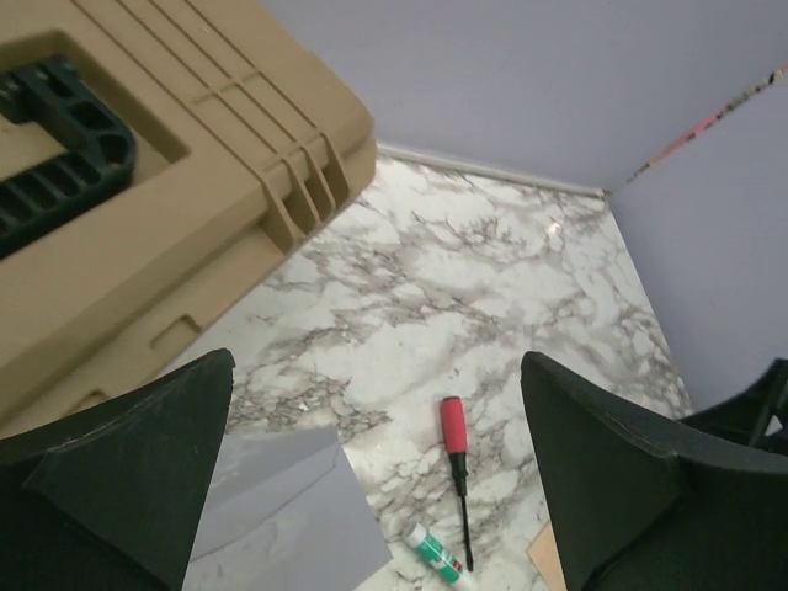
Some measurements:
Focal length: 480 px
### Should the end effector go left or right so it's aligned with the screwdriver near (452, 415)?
From what I can see, right.

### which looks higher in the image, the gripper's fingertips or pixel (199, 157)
In the image, pixel (199, 157) appears higher than the gripper's fingertips.

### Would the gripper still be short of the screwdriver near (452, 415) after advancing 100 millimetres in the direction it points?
Yes

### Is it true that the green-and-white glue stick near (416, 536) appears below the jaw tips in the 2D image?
Yes.

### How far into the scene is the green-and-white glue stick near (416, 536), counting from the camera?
About 423 millimetres from the camera.

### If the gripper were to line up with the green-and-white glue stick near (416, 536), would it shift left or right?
The answer is right.

